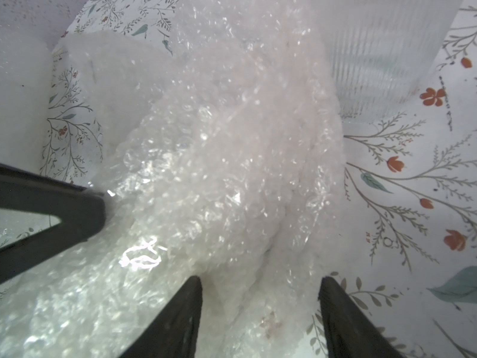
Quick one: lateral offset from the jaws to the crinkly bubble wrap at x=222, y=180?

0.019 m to the left

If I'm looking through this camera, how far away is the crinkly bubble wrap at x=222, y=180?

approx. 0.097 m

